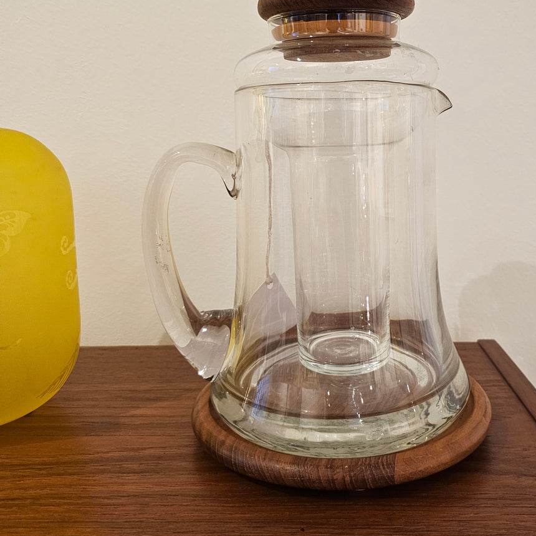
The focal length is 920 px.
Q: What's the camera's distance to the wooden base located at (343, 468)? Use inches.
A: 19.7
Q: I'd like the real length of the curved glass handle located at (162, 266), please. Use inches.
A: 5.8
